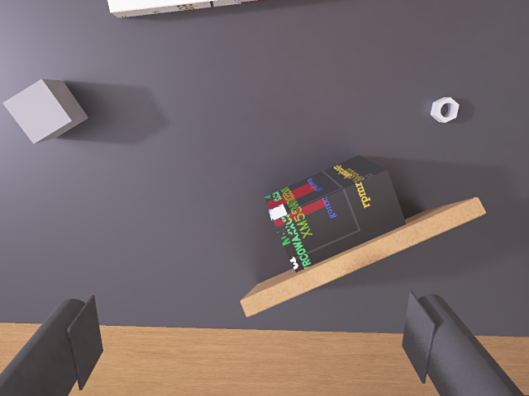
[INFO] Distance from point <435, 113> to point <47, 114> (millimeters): 214
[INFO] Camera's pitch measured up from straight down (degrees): 17
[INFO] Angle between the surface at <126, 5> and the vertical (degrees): 88
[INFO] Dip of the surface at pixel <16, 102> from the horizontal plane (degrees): 0
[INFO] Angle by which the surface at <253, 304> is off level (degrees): 25
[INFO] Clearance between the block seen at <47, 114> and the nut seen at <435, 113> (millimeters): 202
